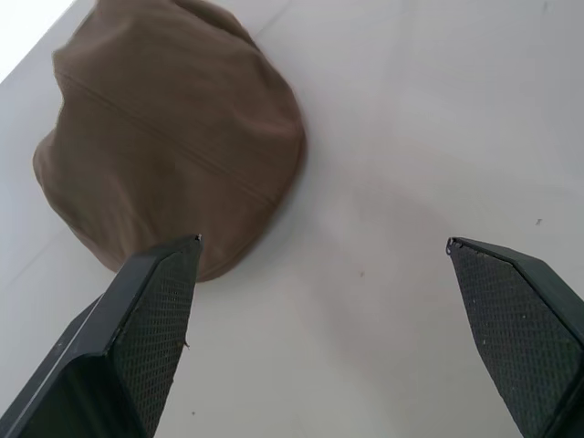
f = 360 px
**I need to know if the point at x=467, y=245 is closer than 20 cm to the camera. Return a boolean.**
True

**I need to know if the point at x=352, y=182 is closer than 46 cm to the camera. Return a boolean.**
True

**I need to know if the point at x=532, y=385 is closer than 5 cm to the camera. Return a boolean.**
False

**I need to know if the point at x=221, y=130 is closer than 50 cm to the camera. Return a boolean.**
True

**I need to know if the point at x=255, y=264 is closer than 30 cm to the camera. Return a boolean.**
True

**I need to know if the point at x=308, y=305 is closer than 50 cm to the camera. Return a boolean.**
True

